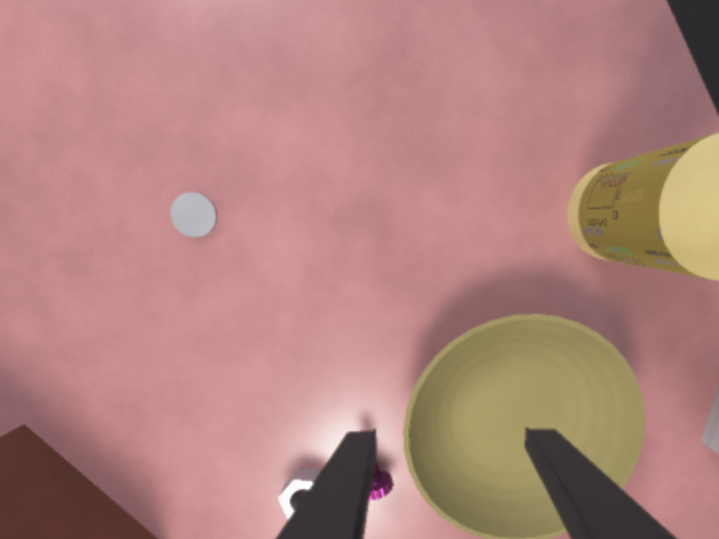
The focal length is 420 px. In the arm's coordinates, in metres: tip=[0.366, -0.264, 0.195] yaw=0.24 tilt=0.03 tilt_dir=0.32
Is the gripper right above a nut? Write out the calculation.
Nut: pixel (296, 481)
Spot straight below the gripper: (420, 316)
Gap right in the image ≈ -0.072 m
Gap up in the image ≈ -0.093 m
Image right, in the arm's axes = (cos(yaw), sin(yaw)) = (cos(0.24), sin(0.24)) = (0.971, 0.238)
Image up, in the arm's axes = (-sin(yaw), cos(yaw)) = (-0.238, 0.971)
Move = gap right · image right + gap up · image up = -0.072 · (0.971, 0.238) + (-0.093) · (-0.238, 0.971) = (-0.048, -0.107) m
Target = tip + move = (0.366, -0.264) + (-0.048, -0.107) = (0.318, -0.371) m
Distance to move = √((-0.048)² + (-0.107)²) = 0.117 m
Lined up (within 0.02 m)? 0.117 ≥ 0.02, so no
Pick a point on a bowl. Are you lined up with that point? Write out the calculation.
Bowl: pixel (493, 414)
Spot straight below the gripper: (420, 316)
Gap right in the image ≈ 0.043 m
Gap up in the image ≈ -0.059 m
Image right, in the arm's axes = (cos(yaw), sin(yaw)) = (cos(0.24), sin(0.24)) = (0.971, 0.238)
Image up, in the arm's axes = (-sin(yaw), cos(yaw)) = (-0.238, 0.971)
Move = gap right · image right + gap up · image up = 0.043 · (0.971, 0.238) + (-0.059) · (-0.238, 0.971) = (0.056, -0.047) m
Target = tip + move = (0.366, -0.264) + (0.056, -0.047) = (0.422, -0.311) m
Distance to move = √(0.056² + (-0.047)²) = 0.073 m
Lined up (within 0.02 m)? 0.073 ≥ 0.02, so no
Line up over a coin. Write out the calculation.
Coin: pixel (193, 214)
Spot straight below the gripper: (420, 316)
Gap right in the image ≈ -0.123 m
Gap up in the image ≈ 0.059 m
Image right, in the arm's axes = (cos(yaw), sin(yaw)) = (cos(0.24), sin(0.24)) = (0.971, 0.238)
Image up, in the arm's axes = (-sin(yaw), cos(yaw)) = (-0.238, 0.971)
Move = gap right · image right + gap up · image up = -0.123 · (0.971, 0.238) + 0.059 · (-0.238, 0.971) = (-0.133, 0.028) m
Target = tip + move = (0.366, -0.264) + (-0.133, 0.028) = (0.233, -0.236) m
Distance to move = √((-0.133)² + 0.028²) = 0.136 m
Already lined up (within 0.02 m)? 0.136 ≥ 0.02, so no
